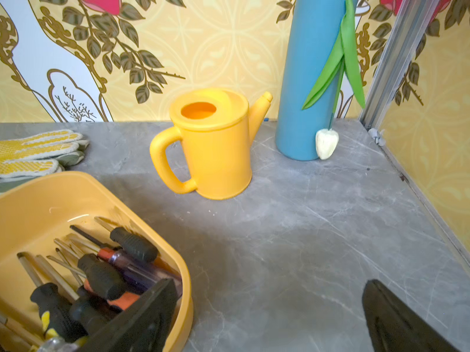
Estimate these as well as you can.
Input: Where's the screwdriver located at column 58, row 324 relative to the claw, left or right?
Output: left
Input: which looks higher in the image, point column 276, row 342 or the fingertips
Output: the fingertips
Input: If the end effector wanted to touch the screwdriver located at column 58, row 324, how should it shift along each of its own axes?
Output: left 6.8 inches; down 3.5 inches; forward 1.3 inches
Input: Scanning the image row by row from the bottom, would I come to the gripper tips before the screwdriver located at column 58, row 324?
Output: no
